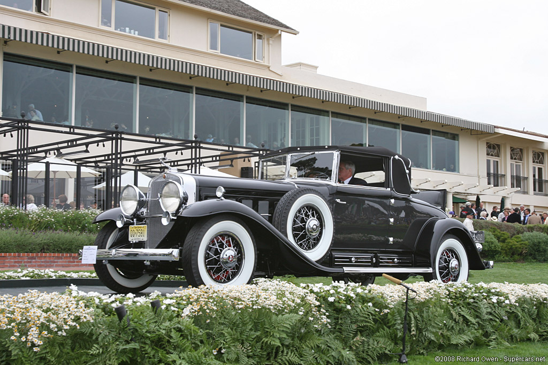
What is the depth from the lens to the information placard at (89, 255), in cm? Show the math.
Edges: (89, 245), (89, 264)
Real span parallel to the image plane: about 20.5 cm
Span in the image = 264 - 245 = 19 px
Focal length: about 590 px
Depth = focal length * real span / span in the image = 590 * 20.5 / 19 = 636.6 cm
